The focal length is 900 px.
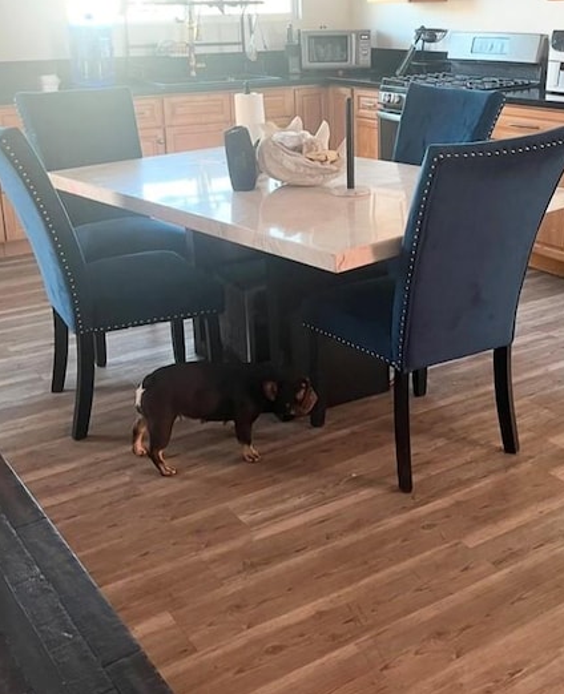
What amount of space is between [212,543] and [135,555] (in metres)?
0.19

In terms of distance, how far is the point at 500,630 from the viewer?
6.45 ft

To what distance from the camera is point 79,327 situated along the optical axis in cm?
278

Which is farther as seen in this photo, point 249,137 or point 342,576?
point 249,137

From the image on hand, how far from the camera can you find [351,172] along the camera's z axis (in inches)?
110

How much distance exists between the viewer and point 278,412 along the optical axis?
9.11 feet

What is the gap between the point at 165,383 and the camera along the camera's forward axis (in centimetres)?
262

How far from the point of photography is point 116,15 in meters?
5.41

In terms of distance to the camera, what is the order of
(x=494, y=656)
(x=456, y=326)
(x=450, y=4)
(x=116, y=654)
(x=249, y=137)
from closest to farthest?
(x=116, y=654)
(x=494, y=656)
(x=456, y=326)
(x=249, y=137)
(x=450, y=4)

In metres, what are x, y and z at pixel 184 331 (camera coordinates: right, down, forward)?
(-0.38, -0.06, 3.52)

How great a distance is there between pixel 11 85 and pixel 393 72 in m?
2.38

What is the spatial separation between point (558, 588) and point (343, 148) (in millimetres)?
1551

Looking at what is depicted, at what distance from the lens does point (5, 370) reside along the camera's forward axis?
353 centimetres

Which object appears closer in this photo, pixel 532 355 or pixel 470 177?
pixel 470 177

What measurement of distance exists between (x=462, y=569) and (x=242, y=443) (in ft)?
2.74

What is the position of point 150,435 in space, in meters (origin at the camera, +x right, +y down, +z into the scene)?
(-0.38, 0.25, 2.66)

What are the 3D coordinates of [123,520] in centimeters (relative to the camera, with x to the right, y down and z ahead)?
(-42, 46, 247)

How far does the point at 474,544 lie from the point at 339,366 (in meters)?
0.95

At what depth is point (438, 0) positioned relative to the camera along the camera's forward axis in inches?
211

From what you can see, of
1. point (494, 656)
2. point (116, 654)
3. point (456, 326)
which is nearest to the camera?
point (116, 654)

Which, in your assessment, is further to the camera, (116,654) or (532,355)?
(532,355)

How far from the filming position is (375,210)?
8.33 feet

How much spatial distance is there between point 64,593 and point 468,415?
1.89 metres
